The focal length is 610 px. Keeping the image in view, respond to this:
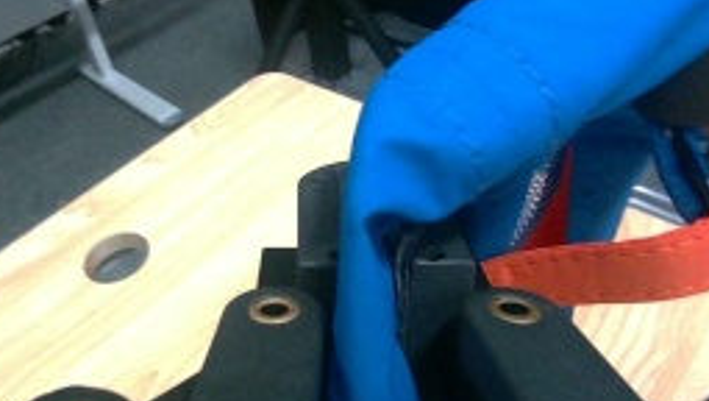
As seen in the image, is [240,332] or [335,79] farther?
[335,79]

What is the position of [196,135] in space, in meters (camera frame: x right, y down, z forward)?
(-0.145, -0.059, 0.538)

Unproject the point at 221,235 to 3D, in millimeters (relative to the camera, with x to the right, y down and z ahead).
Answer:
(-101, 26, 446)

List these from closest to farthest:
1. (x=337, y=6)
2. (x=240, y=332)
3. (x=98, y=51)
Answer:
1. (x=240, y=332)
2. (x=337, y=6)
3. (x=98, y=51)

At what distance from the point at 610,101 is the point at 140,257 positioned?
0.40m

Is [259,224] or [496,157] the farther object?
[259,224]

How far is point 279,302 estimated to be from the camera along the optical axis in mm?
77

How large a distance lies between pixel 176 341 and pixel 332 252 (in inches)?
12.89

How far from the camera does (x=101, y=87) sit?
1778 millimetres

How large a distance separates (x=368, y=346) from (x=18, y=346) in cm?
39.4

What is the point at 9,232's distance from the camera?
1.35 meters

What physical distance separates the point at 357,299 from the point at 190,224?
15.88 inches

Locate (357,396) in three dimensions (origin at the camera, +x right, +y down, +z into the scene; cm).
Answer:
(0.0, 2.4, 7.3)

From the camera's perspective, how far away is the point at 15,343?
38.7 cm

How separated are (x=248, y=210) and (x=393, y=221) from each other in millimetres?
398

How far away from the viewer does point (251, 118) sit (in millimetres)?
550

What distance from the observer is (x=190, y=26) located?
2012 millimetres

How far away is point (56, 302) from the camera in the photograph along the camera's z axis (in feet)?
1.35

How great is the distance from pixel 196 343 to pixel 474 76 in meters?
0.33

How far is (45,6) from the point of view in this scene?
158.1 centimetres

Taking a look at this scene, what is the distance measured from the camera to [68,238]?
17.98 inches

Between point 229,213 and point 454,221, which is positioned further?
point 229,213

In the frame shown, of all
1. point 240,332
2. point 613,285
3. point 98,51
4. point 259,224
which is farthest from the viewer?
point 98,51
